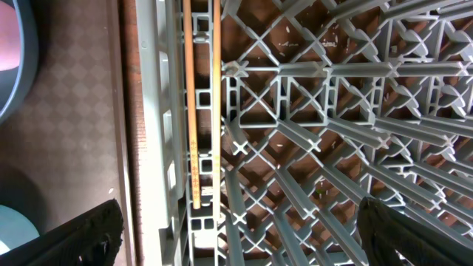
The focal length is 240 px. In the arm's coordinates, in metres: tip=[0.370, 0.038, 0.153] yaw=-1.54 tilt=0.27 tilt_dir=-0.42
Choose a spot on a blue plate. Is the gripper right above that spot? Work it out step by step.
Blue plate: at (17, 89)
Going straight down, the gripper lands at: (218, 143)
Error right in the picture ≈ -0.152 m
Error up in the picture ≈ 0.050 m
Picture right, in the arm's axes = (cos(yaw), sin(yaw)) = (cos(-1.54), sin(-1.54)) = (0.031, -1.000)
Picture up, in the arm's axes = (-sin(yaw), cos(yaw)) = (1.000, 0.031)
Move = error right · picture right + error up · picture up = -0.152 · (0.031, -1.000) + 0.050 · (1.000, 0.031) = (0.045, 0.154) m
New position = tip + move = (0.370, 0.038) + (0.045, 0.154) = (0.415, 0.192) m
Distance to move = √(0.045² + 0.154²) = 0.160 m
Lined up (within 0.02 m)? 0.160 ≥ 0.02, so no
